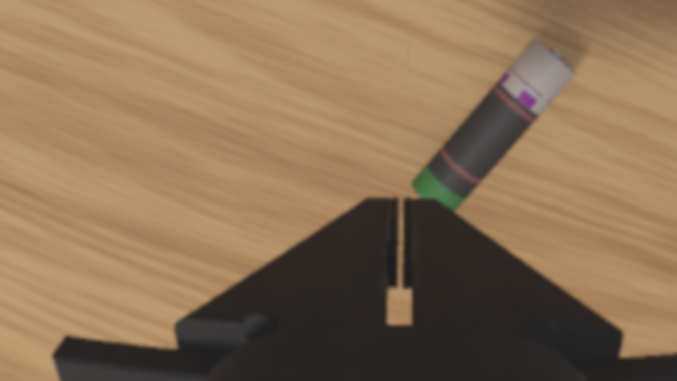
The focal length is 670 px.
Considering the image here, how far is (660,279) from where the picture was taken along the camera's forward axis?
0.816 ft

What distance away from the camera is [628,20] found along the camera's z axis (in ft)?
0.679

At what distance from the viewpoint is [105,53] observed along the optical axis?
226 mm

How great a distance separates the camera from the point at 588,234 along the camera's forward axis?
24.2cm

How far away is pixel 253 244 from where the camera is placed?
254 millimetres

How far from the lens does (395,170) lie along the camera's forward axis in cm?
23.6

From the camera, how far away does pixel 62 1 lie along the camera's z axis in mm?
219

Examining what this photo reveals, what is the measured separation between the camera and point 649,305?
25.4cm
